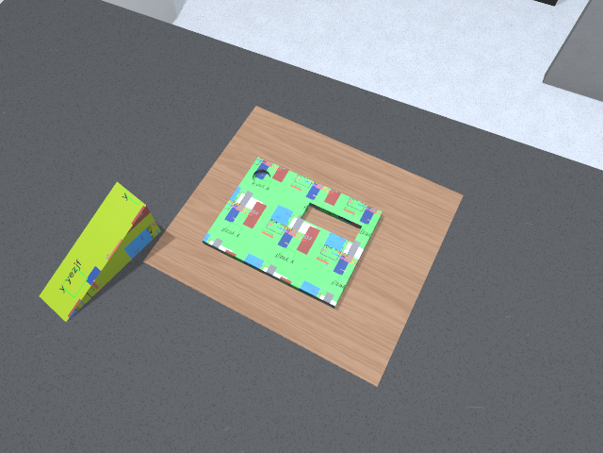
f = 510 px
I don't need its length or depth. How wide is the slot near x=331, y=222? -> 2.1 cm
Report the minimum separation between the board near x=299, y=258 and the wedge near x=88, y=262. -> 4.8 cm
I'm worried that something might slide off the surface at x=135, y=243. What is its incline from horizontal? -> 90 degrees
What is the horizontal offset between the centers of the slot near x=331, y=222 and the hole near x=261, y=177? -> 9.1 cm
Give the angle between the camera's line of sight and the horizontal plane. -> 64 degrees
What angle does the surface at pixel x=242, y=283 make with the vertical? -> 90 degrees
